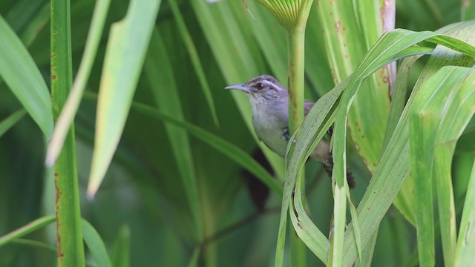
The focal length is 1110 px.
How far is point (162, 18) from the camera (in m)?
0.791
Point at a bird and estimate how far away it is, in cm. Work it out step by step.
Location: (278, 119)
Opposite edges: (244, 83), (349, 187)
Size in pixels = sqrt((349 - 244)^2 + (187 - 83)^2) = 148 px
True size ≈ 11.3 cm
Depth = focal length * true size / size in pixels = 1110 * 11.3 / 148 = 84.8 cm
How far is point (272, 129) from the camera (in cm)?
83.9
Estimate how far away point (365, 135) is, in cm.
66.1
